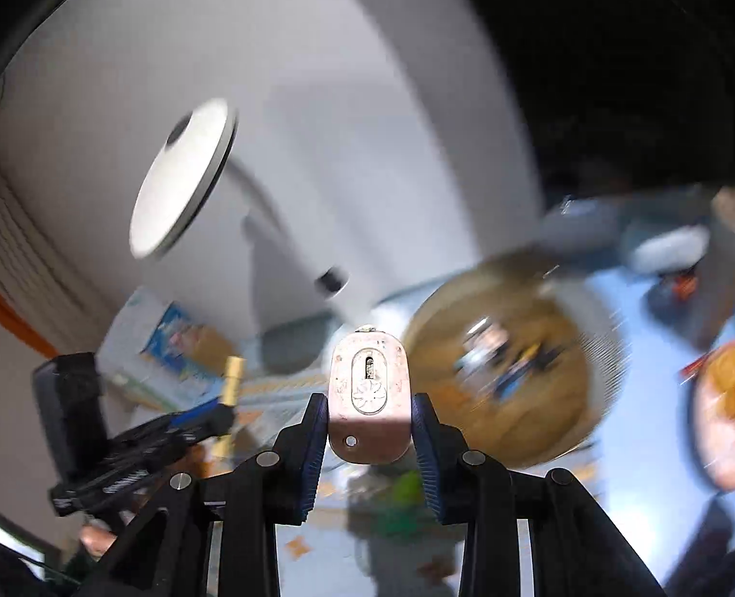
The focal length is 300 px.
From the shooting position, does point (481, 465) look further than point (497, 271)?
No

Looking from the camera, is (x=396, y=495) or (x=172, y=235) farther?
(x=396, y=495)

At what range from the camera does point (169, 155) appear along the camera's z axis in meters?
0.209

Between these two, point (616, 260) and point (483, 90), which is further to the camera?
point (616, 260)

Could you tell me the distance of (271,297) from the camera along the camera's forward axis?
574 millimetres

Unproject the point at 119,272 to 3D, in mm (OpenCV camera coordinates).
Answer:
(-630, -84, 562)

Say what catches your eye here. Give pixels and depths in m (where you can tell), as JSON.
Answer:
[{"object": "woven basket", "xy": [546, 404], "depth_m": 0.284}, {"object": "yellow case", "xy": [231, 380]}, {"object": "white flower dial", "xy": [369, 389], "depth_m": 0.115}]

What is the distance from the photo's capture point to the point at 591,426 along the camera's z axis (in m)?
0.219

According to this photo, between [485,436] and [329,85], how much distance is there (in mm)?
452

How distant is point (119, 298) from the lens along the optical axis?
2.128ft

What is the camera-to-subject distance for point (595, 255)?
1.222 ft

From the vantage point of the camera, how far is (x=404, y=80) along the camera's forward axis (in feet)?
0.900

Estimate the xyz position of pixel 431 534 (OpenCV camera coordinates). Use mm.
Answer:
(72, 257, 245)

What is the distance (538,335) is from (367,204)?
0.294m

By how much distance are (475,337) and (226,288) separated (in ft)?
1.585

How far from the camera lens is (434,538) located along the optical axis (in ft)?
0.787

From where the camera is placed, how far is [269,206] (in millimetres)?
340

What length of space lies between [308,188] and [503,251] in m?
0.306
